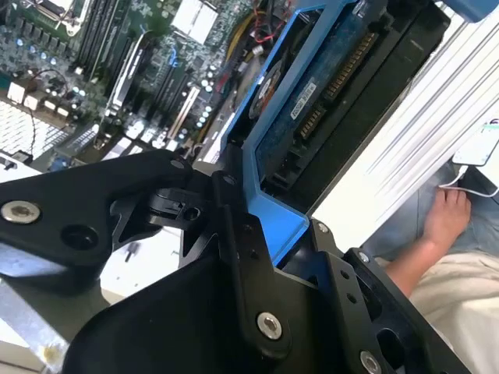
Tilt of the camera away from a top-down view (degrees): 32
